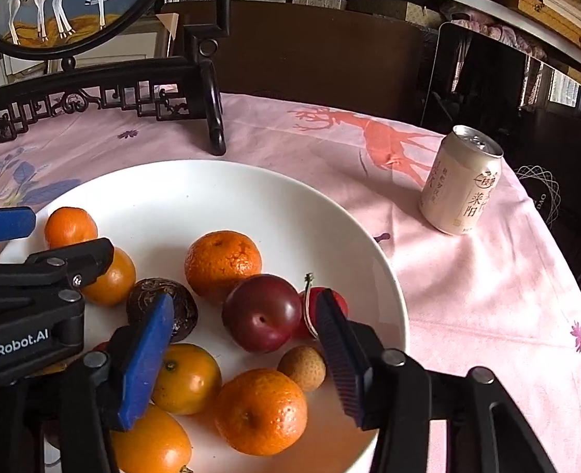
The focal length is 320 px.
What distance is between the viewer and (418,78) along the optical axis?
32.91 inches

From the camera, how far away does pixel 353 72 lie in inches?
34.57

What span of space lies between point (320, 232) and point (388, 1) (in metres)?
1.016

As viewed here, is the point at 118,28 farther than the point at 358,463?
Yes

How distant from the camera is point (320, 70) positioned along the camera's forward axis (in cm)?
89.8

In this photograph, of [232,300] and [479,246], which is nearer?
[232,300]

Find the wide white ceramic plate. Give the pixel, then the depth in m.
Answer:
(375,261), 0.197 m

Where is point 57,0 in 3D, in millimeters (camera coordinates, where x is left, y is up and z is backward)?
(257, 271, -214)

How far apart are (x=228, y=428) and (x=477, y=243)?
0.270m

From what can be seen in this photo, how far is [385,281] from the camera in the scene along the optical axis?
0.186m

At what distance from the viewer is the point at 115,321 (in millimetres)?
166

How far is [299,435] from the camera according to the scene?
11.9 centimetres

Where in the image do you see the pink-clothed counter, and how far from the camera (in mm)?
(484, 293), 222 mm

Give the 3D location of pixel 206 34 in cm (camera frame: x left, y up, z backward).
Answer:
(9.0, 23.0, -30.2)

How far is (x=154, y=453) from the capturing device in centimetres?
9.7

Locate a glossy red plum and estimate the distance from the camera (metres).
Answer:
[262, 313], 0.146 metres

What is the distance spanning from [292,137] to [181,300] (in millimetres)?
273

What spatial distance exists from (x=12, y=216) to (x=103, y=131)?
10.97 inches

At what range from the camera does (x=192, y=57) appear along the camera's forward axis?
318 mm

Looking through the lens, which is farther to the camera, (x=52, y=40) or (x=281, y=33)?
(x=281, y=33)

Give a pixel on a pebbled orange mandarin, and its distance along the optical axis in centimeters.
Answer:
[261,412], 11.4 centimeters
